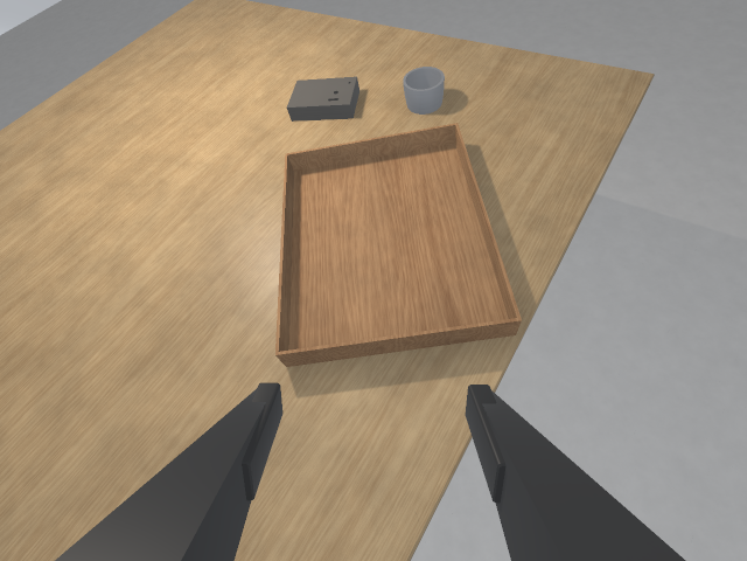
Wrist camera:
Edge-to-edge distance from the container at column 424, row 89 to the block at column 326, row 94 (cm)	8.2cm
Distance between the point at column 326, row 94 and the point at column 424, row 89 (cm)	16.3cm
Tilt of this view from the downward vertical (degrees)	33 deg
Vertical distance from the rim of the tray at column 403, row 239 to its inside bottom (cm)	3.1cm
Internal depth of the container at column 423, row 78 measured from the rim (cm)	3.8cm
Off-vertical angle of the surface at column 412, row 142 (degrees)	0 deg
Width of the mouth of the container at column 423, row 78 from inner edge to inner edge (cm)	5.4cm
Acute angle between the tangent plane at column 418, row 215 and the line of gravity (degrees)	90 deg
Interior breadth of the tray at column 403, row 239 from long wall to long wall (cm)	23.7cm
